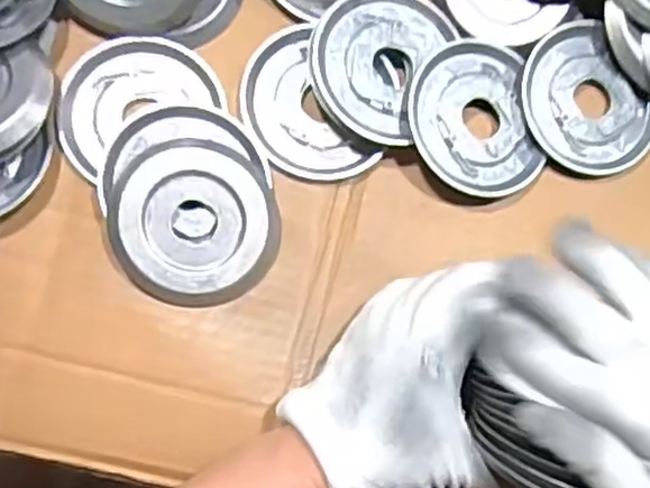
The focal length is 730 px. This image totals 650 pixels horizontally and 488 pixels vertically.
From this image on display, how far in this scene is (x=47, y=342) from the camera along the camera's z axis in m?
0.396

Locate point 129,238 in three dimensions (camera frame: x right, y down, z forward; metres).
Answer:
(-0.099, -0.001, 0.391)

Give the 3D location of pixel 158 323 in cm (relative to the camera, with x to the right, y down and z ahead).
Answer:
(-8.8, 4.4, 40.0)

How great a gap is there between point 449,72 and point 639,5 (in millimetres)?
112

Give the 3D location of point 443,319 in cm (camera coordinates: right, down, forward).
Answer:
(5.6, 3.5, 33.3)

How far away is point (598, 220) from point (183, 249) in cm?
23.3

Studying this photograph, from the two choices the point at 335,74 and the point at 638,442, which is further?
the point at 335,74

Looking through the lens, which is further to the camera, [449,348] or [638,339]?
[449,348]

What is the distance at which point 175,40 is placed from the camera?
425mm

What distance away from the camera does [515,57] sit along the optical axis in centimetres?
41.7

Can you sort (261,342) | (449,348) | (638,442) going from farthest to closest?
1. (261,342)
2. (449,348)
3. (638,442)

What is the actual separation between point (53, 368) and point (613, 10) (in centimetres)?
36.2

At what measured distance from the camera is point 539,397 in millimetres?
293

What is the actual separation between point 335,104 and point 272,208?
0.212ft

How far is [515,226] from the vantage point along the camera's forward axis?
16.04 inches

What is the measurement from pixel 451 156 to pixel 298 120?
89mm

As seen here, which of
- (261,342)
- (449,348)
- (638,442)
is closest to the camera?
(638,442)

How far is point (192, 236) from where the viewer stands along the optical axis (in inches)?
15.85

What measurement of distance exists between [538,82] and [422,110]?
0.240 feet

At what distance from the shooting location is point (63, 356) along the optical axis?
396mm

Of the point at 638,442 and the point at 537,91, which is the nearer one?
the point at 638,442

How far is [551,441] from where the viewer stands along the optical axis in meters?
0.291

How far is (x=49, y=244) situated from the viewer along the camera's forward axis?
406 millimetres
